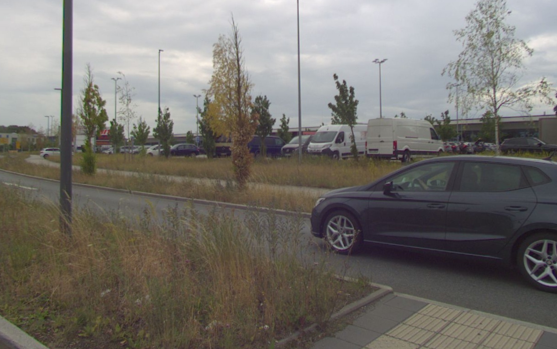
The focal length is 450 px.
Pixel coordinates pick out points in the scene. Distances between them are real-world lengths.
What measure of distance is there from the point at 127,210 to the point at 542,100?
45.4 ft

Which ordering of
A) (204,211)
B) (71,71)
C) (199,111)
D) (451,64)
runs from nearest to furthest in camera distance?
1. (71,71)
2. (204,211)
3. (451,64)
4. (199,111)

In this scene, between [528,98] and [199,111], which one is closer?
[528,98]

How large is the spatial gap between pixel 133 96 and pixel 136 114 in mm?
1370

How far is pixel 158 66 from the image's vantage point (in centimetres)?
4376

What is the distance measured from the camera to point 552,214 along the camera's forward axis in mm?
4980

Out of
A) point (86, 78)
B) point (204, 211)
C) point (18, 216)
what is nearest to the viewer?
point (18, 216)

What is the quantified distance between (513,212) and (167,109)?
3958 centimetres

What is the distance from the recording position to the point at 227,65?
954 inches

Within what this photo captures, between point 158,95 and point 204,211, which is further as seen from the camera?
point 158,95

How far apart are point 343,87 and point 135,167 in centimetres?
1417

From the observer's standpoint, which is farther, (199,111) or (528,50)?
(199,111)

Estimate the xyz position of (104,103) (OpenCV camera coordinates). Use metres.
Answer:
(-8.39, -3.28, 21.20)

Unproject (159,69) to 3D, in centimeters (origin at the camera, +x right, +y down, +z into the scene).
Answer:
(-1190, -1009, 4392)

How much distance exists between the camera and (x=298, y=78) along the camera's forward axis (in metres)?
28.7

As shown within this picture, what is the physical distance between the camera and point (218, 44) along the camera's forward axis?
24055mm

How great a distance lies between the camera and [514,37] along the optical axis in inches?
630

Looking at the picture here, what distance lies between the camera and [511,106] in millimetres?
15942

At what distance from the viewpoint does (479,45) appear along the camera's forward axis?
637 inches

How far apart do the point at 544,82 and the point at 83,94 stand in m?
19.0

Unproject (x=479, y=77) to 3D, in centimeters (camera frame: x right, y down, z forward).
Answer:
(719, -339, 1641)

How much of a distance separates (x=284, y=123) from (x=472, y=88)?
165ft

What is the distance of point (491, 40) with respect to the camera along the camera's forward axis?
15.5 m
